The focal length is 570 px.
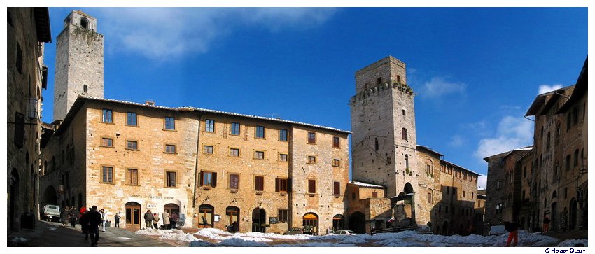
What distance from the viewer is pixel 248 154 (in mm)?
44156

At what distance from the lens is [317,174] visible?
156 feet

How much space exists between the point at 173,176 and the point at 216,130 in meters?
4.84

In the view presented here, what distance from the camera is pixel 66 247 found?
17.0 metres

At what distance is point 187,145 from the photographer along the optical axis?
41625 mm

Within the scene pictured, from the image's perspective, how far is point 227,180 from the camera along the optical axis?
42.9 metres

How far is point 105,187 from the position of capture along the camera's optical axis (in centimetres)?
3775

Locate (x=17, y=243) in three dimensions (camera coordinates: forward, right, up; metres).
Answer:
(16.39, -8.11, -3.36)

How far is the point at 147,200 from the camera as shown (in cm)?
3922

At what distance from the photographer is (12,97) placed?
19.4 m

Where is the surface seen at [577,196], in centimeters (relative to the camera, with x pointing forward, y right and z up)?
(2923, 1443, -361)

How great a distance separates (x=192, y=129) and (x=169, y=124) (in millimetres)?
1687

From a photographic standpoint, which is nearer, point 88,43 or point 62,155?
point 62,155

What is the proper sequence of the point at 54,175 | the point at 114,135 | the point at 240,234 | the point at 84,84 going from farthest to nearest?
the point at 84,84
the point at 54,175
the point at 114,135
the point at 240,234

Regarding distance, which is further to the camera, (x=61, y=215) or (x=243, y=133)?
(x=243, y=133)

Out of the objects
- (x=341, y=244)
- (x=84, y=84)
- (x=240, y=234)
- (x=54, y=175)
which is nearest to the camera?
(x=341, y=244)

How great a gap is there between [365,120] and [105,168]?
97.4 ft

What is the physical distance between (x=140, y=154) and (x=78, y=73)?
2259cm

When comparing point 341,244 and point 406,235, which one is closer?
point 341,244

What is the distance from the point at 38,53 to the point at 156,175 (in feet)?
38.5

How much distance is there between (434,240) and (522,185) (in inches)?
1043

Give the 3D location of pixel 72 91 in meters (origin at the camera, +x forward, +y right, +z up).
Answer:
(57.06, -22.66, 3.59)

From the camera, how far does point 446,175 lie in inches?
2628
